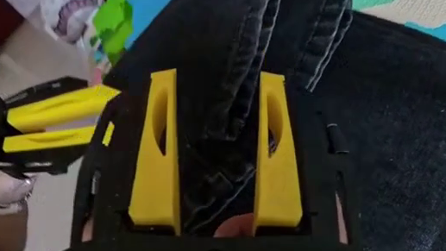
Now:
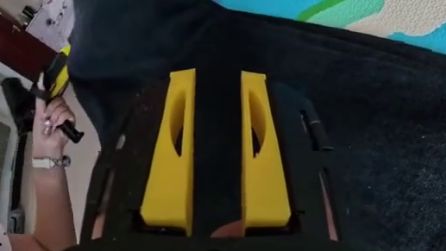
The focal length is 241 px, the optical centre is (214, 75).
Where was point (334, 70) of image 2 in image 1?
[352, 44]
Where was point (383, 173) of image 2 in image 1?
[406, 144]
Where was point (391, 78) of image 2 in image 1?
[408, 58]
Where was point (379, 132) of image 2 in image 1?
[400, 104]
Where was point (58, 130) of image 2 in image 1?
moved
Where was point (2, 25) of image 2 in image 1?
out of view
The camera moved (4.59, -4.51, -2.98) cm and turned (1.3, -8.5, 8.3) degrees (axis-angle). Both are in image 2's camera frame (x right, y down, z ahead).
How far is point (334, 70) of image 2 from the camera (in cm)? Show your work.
Match in image 1: (352, 44)
Lens distortion: too large to triangulate
Depth by eye ≈ 23.8 cm
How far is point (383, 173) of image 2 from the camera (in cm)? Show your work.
Match in image 1: (406, 144)
Lens distortion: too large to triangulate
Depth by eye ≈ 15.7 cm
